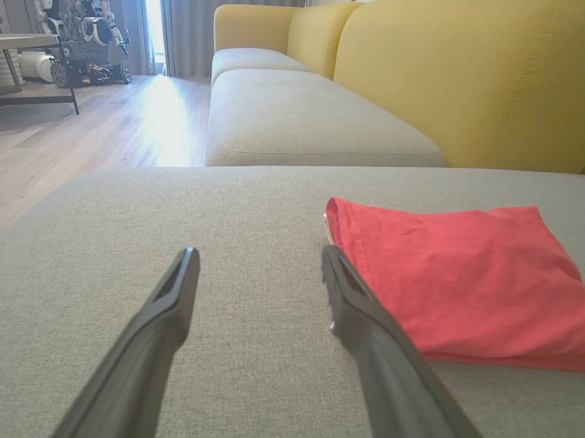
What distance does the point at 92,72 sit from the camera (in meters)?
2.726

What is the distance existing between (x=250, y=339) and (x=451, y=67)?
0.879 metres

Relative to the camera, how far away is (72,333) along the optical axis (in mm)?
212

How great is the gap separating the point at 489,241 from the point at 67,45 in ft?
11.794

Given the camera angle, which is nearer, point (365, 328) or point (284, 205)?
point (365, 328)

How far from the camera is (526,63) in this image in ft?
2.149

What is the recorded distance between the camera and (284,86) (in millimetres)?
1157

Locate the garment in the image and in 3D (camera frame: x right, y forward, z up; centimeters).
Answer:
[474, 279], at (13.0, 23.4, -4.4)

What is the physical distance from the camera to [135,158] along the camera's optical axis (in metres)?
1.414

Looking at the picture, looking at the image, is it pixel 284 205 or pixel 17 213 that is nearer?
pixel 284 205

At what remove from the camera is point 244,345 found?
22.2 centimetres

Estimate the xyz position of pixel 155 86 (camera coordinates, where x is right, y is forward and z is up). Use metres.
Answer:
(-1.299, 2.852, 1.264)

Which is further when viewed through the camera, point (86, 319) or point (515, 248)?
point (515, 248)

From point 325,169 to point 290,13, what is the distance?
2.639m

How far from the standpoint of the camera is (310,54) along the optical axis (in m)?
2.002

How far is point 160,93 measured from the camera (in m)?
2.639

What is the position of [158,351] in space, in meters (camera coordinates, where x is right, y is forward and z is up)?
(-0.030, 0.066, -0.030)

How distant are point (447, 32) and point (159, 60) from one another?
3.445 meters
